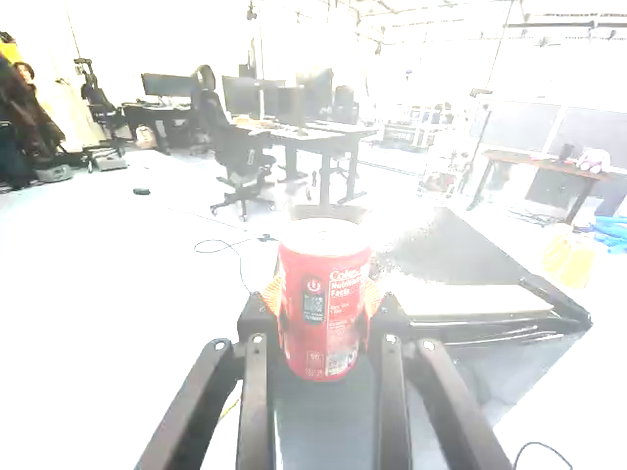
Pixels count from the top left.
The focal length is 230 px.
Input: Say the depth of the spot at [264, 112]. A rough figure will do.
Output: 2.6 meters.
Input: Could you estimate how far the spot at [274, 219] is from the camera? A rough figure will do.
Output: 2.3 meters.
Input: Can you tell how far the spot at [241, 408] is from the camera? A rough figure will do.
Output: 0.1 meters.
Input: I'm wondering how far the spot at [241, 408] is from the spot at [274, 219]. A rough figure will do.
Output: 2.3 meters.
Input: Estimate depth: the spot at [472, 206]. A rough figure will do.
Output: 2.9 meters.
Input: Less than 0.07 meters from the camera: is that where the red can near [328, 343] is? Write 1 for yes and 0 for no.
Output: 0
